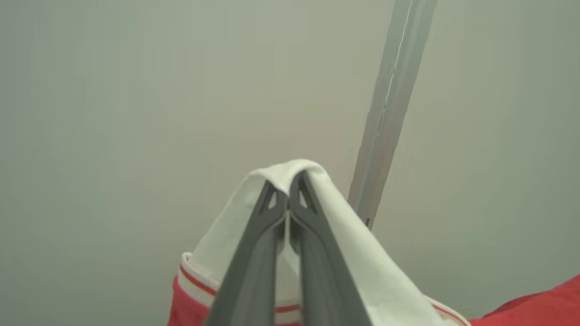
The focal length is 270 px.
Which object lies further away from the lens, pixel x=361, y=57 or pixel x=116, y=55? When pixel x=361, y=57 and pixel x=116, y=55 are compared by camera distance, the farther is pixel x=361, y=57.
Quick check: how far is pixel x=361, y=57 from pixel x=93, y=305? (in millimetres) The distance of pixel x=361, y=57 from pixel x=93, y=305 is about 686 mm.
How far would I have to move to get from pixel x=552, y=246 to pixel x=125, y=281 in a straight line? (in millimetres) The distance from pixel x=552, y=246 to pixel x=125, y=281 is 1058 mm.
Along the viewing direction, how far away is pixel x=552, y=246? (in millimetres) By my estimate, pixel x=552, y=246 is 730 mm from the camera.
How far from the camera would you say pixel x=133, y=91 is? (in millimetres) The estimated depth of pixel x=133, y=91 from the camera is 383 mm.
